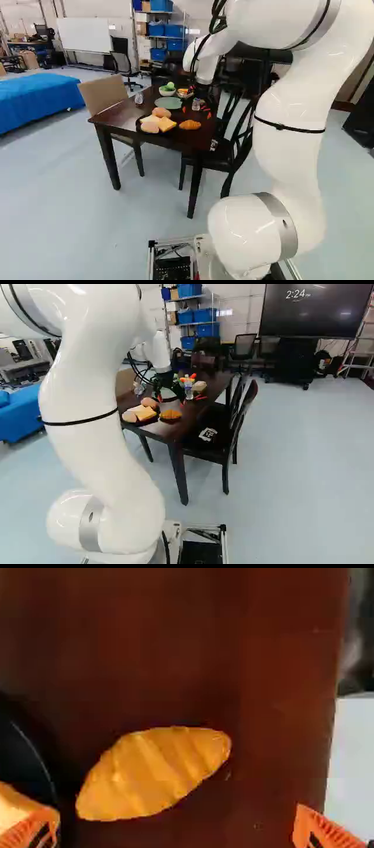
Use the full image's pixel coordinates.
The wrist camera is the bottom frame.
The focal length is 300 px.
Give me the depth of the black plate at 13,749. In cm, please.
27 centimeters from the camera.
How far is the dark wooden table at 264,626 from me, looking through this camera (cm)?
26 centimeters, roughly.
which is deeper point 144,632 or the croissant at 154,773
Point 144,632 lies farther out.
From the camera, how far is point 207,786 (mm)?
About 264 millimeters.
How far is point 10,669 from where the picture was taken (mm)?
275 millimeters.
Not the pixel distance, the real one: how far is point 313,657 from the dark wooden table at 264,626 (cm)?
approx 5 centimeters
